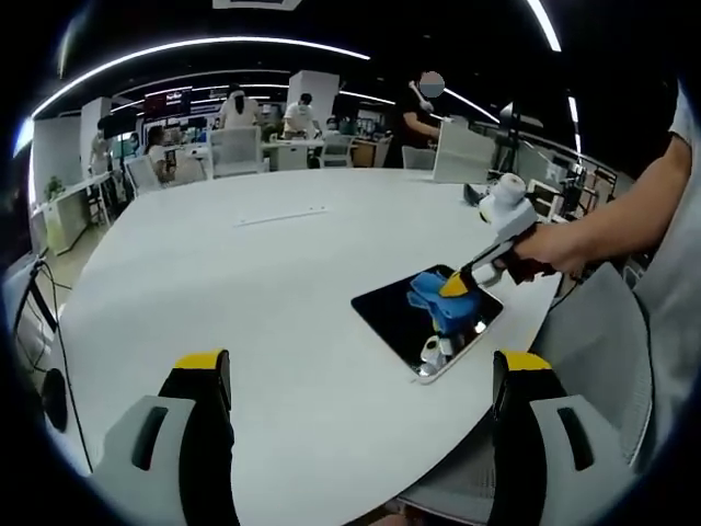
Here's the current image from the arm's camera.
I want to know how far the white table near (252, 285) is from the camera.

Roughly 0.355 meters

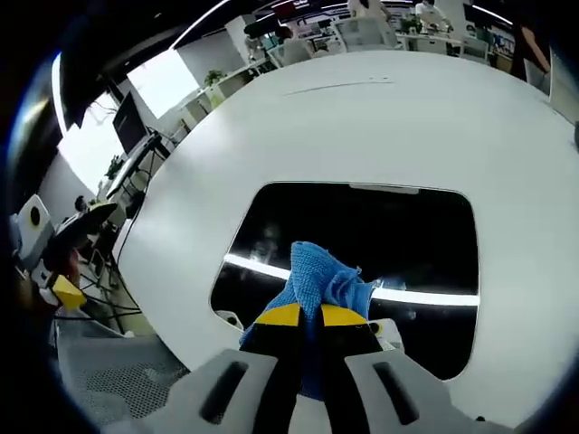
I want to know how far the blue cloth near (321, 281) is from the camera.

Roughly 0.104 meters

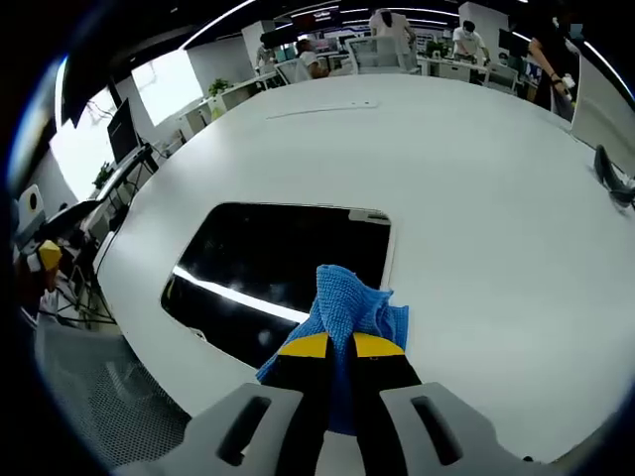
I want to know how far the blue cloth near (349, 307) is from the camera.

Roughly 0.103 meters

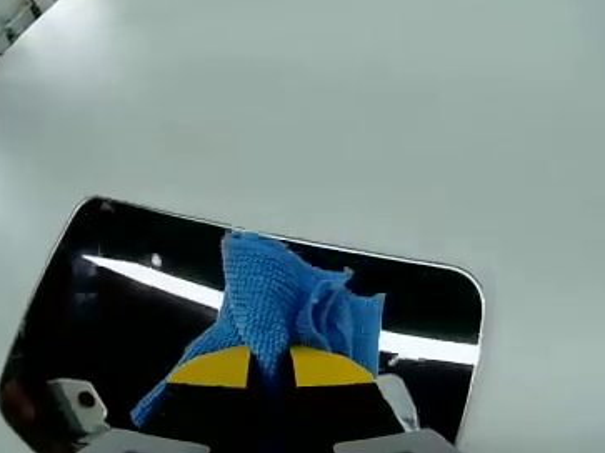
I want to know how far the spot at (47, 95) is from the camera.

Roughly 0.288 meters

